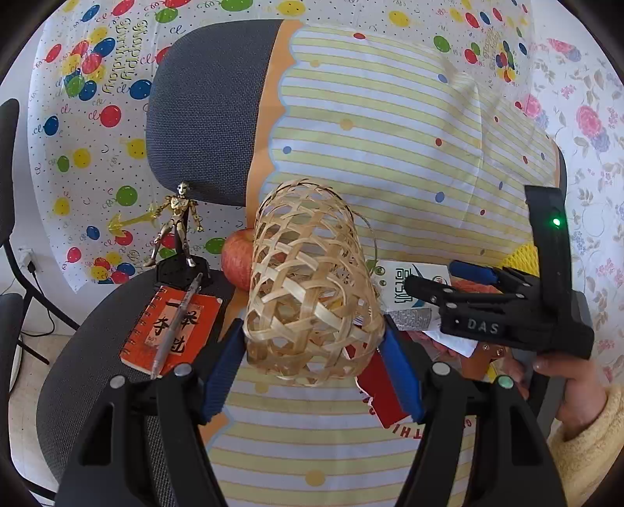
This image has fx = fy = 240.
Q: distance between the apple at pixel (238,257) and the striped cloth at pixel (390,137), in m? Digits only.
0.214
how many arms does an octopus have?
eight
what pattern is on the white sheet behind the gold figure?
colorful balloons and dots
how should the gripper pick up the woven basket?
gently, so the thin strips don't get crushed
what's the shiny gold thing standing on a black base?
it's a figurine shaped like a person, like a trophy.
How far do you reckon the woven bamboo basket at pixel (312,289) is from the spot at pixel (391,294), in m? Digits only.
0.152
Compared to the woven bamboo basket at pixel (312,289), how much farther from the lens is the pen at pixel (171,332), in m? Digits only.
0.091
